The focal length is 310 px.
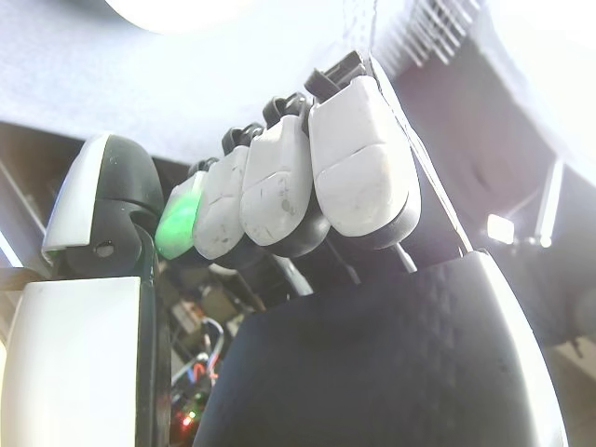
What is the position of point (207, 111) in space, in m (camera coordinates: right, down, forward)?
(-0.177, -0.200, 0.485)

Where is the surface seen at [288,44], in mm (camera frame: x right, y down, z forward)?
(-47, -299, 473)

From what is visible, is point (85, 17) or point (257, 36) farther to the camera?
point (257, 36)

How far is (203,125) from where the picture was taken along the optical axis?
51.1 centimetres

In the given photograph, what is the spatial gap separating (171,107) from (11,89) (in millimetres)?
183

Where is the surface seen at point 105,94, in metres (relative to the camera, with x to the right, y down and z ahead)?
(-0.237, -0.159, 0.337)

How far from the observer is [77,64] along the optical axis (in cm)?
28.7

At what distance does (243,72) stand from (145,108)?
0.153m

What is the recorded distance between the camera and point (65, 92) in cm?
30.3

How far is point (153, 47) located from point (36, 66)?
0.109 m

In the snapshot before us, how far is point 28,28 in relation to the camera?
235 mm

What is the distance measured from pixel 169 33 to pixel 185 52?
0.117 ft

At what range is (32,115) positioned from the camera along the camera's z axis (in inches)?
11.76

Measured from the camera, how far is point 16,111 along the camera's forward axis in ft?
0.933

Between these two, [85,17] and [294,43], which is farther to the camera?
[294,43]

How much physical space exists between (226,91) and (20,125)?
0.262m

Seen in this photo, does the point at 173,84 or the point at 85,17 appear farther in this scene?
the point at 173,84

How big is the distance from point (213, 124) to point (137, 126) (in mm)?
141

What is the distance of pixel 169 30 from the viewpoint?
12.64 inches

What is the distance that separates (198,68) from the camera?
0.397m

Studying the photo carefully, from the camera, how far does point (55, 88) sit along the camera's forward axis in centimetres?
29.2
